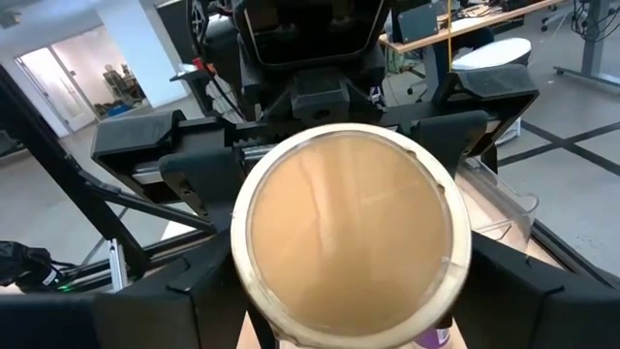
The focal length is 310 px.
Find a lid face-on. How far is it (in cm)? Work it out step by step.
Location: (349, 233)
Opposite edges: (231, 236), (471, 236)
Span in the image = 471 - 231 = 240 px
True span ~ 5.8 cm
Depth = focal length * true span / span in the image = 310 * 5.8 / 240 = 7.5 cm
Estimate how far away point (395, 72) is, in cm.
363.9
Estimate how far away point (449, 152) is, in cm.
12.5
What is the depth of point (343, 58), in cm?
13.1
